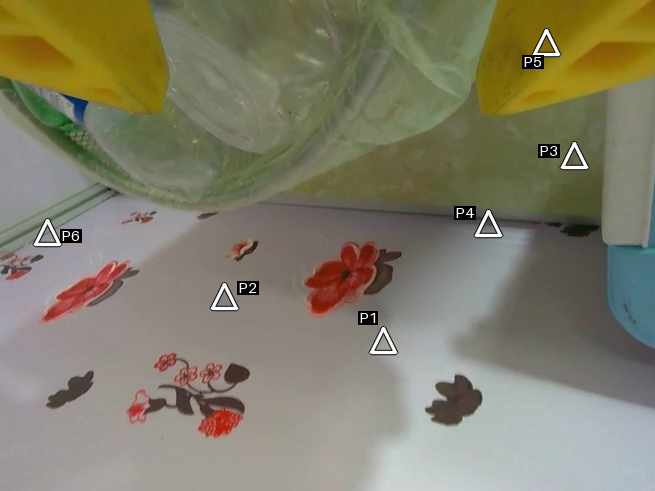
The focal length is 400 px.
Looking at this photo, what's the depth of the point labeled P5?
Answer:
Approximately 67 mm
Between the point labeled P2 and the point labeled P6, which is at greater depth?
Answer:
The point labeled P6
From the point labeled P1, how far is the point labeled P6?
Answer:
Approximately 657 mm
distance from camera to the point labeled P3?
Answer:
Approximately 352 mm
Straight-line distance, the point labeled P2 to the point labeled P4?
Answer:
Approximately 297 mm
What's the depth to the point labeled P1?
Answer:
Approximately 335 mm
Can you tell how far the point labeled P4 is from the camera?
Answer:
Approximately 435 mm
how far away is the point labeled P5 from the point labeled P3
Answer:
Approximately 342 mm
